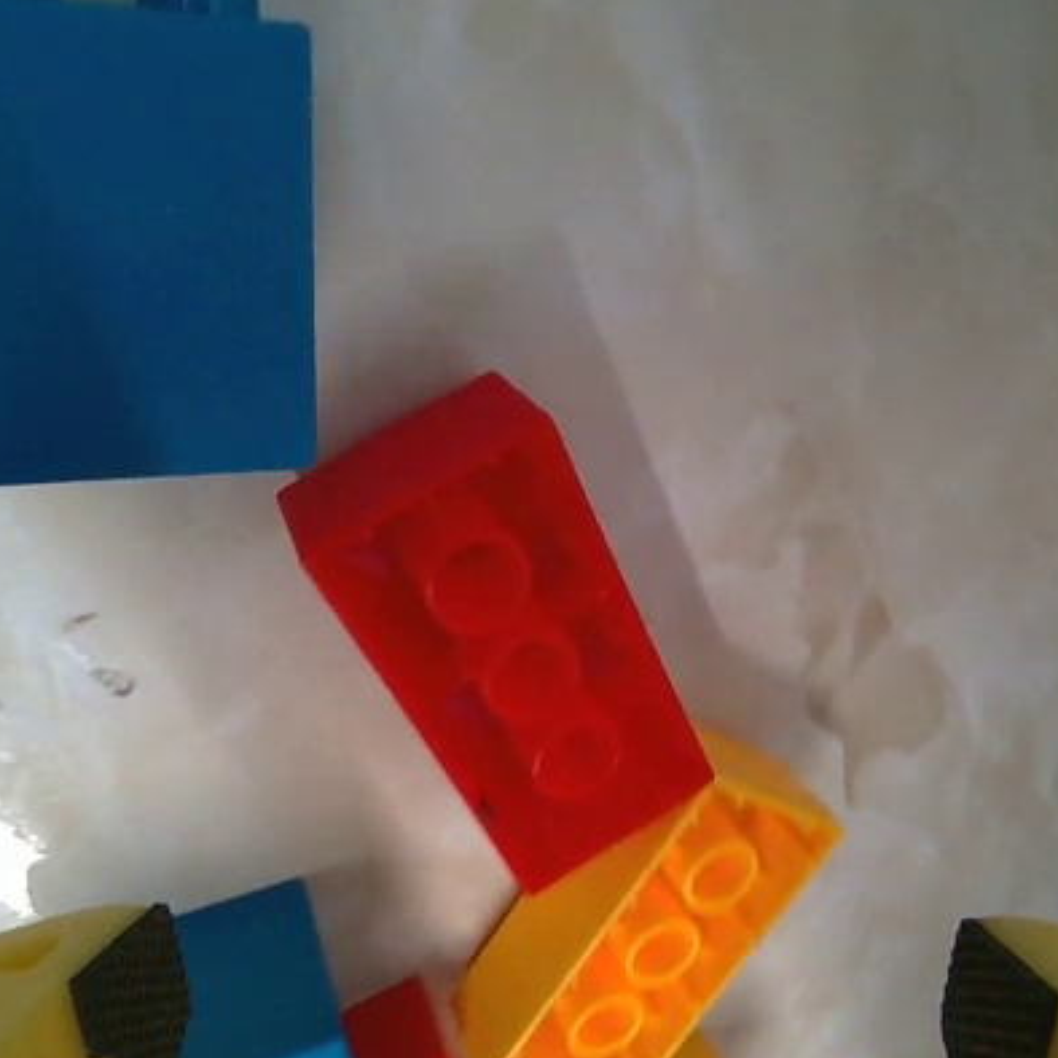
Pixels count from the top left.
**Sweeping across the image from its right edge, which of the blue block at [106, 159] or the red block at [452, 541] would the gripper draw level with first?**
the red block

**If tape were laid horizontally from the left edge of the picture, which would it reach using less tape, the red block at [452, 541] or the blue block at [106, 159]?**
the blue block

